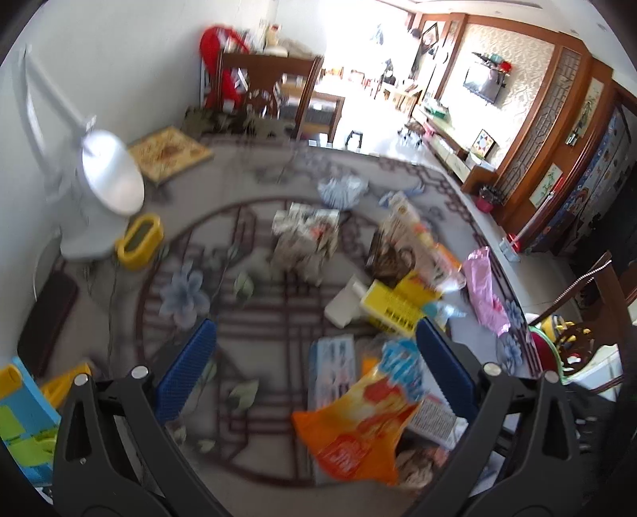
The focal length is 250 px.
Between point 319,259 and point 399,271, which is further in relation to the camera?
point 399,271

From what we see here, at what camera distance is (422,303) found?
0.29 meters

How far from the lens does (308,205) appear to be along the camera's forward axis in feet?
1.41

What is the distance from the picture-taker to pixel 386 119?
11.120 feet

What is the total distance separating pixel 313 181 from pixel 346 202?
0.344 ft

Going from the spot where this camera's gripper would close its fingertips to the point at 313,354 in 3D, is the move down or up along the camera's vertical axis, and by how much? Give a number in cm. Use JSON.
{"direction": "down", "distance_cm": 6.9}

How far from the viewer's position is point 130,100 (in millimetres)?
402

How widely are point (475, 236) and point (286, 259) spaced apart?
0.46m

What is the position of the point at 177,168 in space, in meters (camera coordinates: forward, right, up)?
(0.426, -0.286, 0.167)

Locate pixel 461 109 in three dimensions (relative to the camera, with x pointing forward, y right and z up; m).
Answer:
(2.679, 2.114, 2.039)

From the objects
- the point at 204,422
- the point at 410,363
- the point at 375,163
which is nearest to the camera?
the point at 410,363

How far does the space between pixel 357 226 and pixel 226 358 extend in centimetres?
29.6

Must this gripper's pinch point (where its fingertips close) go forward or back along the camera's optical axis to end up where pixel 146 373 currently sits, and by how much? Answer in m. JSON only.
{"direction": "back", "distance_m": 0.071}

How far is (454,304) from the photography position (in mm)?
351

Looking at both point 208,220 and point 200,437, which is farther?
point 208,220

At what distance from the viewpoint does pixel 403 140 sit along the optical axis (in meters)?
2.93

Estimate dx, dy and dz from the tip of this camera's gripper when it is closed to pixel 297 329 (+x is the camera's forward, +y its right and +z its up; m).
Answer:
(0.150, -0.022, -0.061)

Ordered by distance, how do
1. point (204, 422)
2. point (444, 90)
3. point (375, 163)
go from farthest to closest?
point (444, 90)
point (375, 163)
point (204, 422)

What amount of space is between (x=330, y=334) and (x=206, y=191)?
1.066ft

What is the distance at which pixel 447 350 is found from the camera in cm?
8.0

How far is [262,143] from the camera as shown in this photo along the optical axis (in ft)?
1.81

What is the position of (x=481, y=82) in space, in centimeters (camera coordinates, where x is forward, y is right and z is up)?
(208.3, 216.5, 218.7)

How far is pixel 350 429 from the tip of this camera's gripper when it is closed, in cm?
10.2

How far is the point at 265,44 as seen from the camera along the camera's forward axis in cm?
205.4

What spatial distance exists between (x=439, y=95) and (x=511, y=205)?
95.50 inches

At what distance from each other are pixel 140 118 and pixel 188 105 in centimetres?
34.7

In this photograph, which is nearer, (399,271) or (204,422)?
(204,422)
